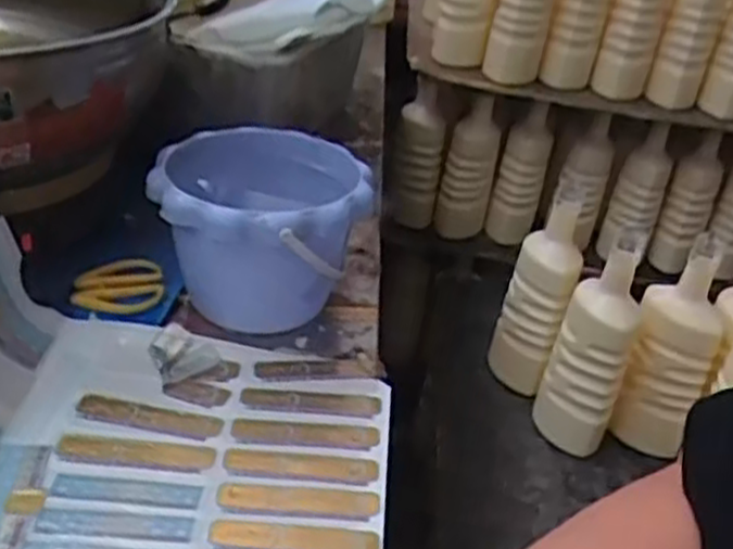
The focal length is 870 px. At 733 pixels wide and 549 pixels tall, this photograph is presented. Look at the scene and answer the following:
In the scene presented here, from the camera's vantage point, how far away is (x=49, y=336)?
594 mm

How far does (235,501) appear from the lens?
19.67 inches

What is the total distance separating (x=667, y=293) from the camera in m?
0.93

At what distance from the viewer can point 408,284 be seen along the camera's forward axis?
1.47m

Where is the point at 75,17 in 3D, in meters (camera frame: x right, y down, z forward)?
(-0.253, -0.224, 0.759)

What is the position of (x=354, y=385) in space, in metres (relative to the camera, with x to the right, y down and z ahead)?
(-0.008, 0.077, 0.601)

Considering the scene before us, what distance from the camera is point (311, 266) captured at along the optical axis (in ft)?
1.93

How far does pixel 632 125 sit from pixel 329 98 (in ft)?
1.90

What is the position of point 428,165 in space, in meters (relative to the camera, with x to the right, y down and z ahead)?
(0.099, -0.175, 1.387)

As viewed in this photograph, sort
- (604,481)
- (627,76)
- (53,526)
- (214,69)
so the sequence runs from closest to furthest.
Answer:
(53,526) → (214,69) → (604,481) → (627,76)

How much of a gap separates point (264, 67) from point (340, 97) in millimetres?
253

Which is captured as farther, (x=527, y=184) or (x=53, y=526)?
(x=527, y=184)

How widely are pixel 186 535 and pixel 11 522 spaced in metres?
0.09

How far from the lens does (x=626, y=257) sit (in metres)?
0.89

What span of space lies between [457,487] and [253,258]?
0.43 metres

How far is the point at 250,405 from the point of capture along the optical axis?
56.9 cm

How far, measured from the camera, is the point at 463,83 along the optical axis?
1.26 meters

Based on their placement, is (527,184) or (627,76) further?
(527,184)

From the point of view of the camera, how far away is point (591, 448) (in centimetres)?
95.6

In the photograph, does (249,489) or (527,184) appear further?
(527,184)

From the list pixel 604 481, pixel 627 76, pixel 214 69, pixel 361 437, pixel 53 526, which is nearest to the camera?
pixel 53 526

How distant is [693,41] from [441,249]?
488mm

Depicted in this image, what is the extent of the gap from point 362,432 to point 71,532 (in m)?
0.18
